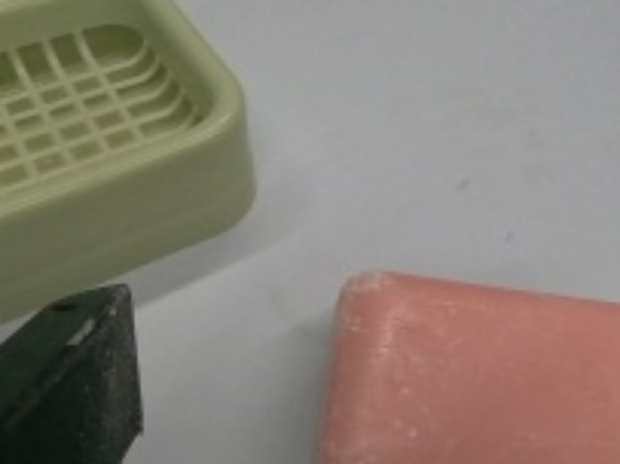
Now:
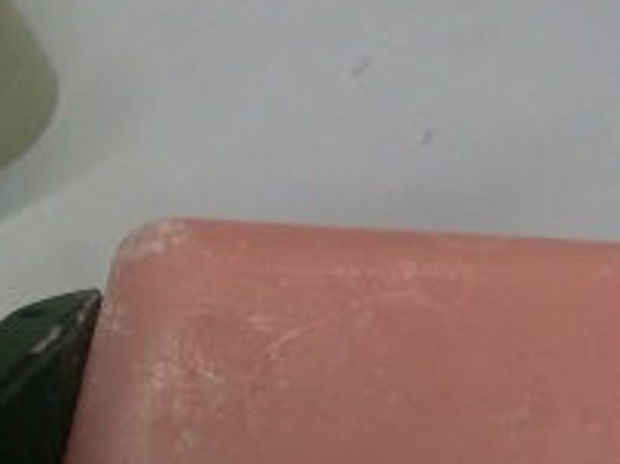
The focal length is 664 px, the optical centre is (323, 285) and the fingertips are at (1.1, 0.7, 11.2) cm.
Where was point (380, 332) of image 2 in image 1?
[510, 344]
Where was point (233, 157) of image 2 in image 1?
[377, 238]
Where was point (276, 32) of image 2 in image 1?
[403, 157]
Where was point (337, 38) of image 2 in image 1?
[446, 164]
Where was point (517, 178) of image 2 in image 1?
[570, 267]
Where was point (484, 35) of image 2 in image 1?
[546, 170]
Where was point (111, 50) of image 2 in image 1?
[290, 160]
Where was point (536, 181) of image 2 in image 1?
[583, 270]
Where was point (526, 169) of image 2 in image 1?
[577, 262]
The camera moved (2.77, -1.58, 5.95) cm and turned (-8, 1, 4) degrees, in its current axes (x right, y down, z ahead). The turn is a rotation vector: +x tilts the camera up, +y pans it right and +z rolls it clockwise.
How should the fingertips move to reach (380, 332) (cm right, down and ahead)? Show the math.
In image 1: (510, 344)
Lens distortion: small
Corrected for the turn = (510, 344) rotated by (8, -1, -4) degrees = (498, 238)
Shift in x = 498 - 380 = 118 px
Pixels from centre = 498 - 323 = 175 px
Depth = (focal length × move right - pixels from centre × move ahead) / shift = (664 × 2.77 - 175 × 5.95) / 118 = (1839.28 - 1041.25) / 118 = 798.03 / 118 = 6.8 cm
Right of the camera = (x - centre x) × depth / focal length = (380 - 323) × 6.8 / 664 = 0.6 cm
Down from the camera = (y - centre y) × depth / focal length = (332 - 285) × 6.8 / 664 = 0.5 cm
Offset = (right, down, depth) - fingertips = (0.6, 0.5, 6.8) - (1.1, 0.7, 11.2) = (-0.5, -0.2, -4.4) cm
Would the fingertips close on that exact spot? maybe
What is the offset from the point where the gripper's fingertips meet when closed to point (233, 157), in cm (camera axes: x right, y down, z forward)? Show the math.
In image 1: (377, 238)
Lens distortion: small
Corrected for the turn = (377, 238) rotated by (8, -1, -4) degrees = (360, 140)
Shift in x = 360 - 233 = 127 px
Pixels from centre = 360 - 323 = 37 px
Depth = (focal length × move right - pixels from centre × move ahead) / shift = (664 × 2.77 - 37 × 5.95) / 127 = (1839.28 - 220.15) / 127 = 1619.13 / 127 = 12.7 cm
Right of the camera = (x - centre x) × depth / focal length = (233 - 323) × 12.7 / 664 = -1.7 cm
Down from the camera = (y - centre y) × depth / focal length = (157 - 285) × 12.7 / 664 = -2.4 cm
Offset = (right, down, depth) - fingertips = (-1.7, -2.4, 12.7) - (1.1, 0.7, 11.2) = (-2.8, -3.1, 1.5) cm
Would the fingertips close on that exact spot? no
